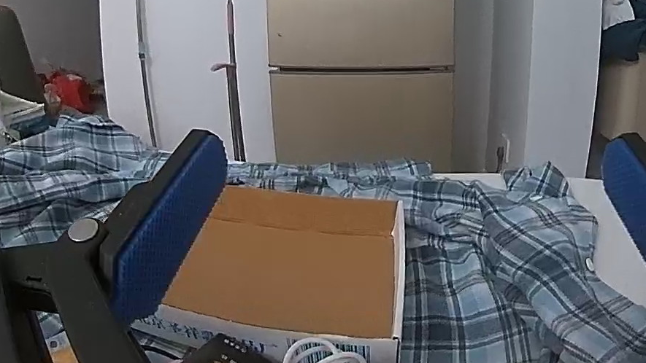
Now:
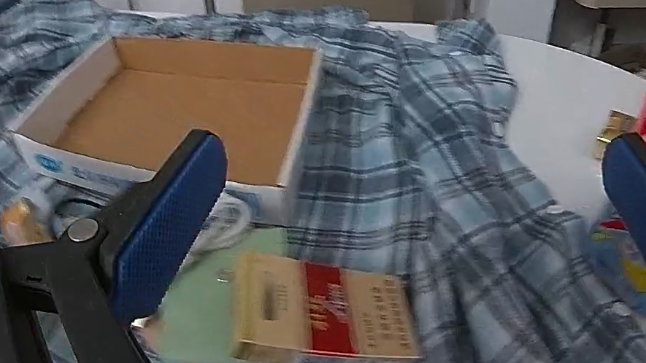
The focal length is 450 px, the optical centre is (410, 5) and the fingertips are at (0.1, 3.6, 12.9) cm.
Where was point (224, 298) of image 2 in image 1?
out of view
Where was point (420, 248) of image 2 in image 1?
out of view
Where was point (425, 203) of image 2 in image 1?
[536, 341]
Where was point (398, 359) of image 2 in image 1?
out of view
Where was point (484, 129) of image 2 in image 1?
[580, 265]
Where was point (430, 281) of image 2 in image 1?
out of view
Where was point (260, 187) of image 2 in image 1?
[370, 340]
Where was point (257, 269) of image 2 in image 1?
out of view
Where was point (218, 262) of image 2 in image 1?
out of view
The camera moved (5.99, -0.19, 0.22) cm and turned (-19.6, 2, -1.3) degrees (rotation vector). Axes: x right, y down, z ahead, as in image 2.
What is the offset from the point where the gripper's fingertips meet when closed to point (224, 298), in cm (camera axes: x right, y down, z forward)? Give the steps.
Same point in image 1: out of view, so can't triangulate
Depth by eye ≈ 18.6 cm
Right of the camera ≈ -9.9 cm
Down from the camera ≈ 15.6 cm
Offset = (right, down, depth) - fingertips = (-9.9, 15.6, 18.6) - (0.1, 3.6, 12.9) = (-10.0, 12.0, 5.7) cm
Between the fingers? no
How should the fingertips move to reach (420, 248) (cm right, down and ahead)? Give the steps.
Same point in image 1: out of view, so can't triangulate
Depth by eye ≈ 24.5 cm
Right of the camera ≈ 0.6 cm
Down from the camera ≈ 14.9 cm
Offset = (right, down, depth) - fingertips = (0.6, 14.9, 24.5) - (0.1, 3.6, 12.9) = (0.5, 11.3, 11.6) cm
Between the fingers? no
